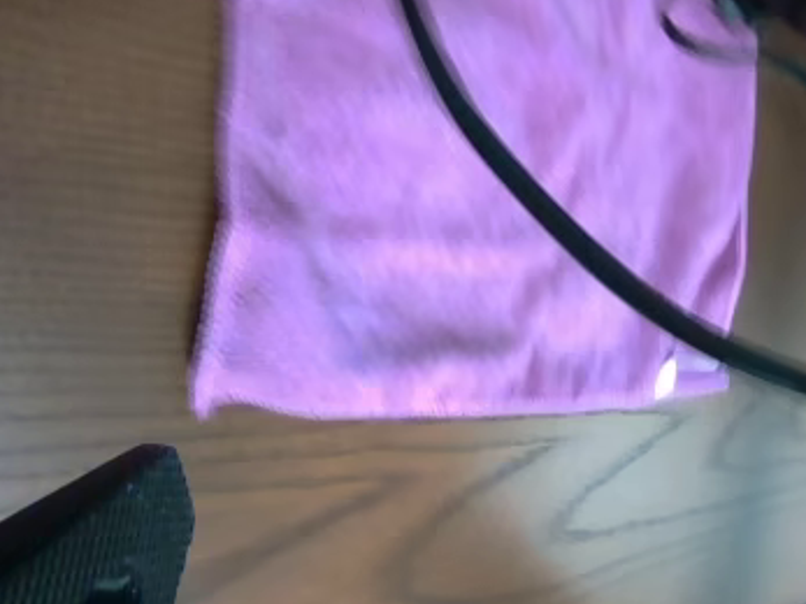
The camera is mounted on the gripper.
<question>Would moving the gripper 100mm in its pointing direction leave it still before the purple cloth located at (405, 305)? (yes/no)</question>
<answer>Yes.</answer>
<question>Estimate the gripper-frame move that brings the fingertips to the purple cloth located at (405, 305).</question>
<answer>Left: 39mm / down: 75mm / forward: 155mm.</answer>
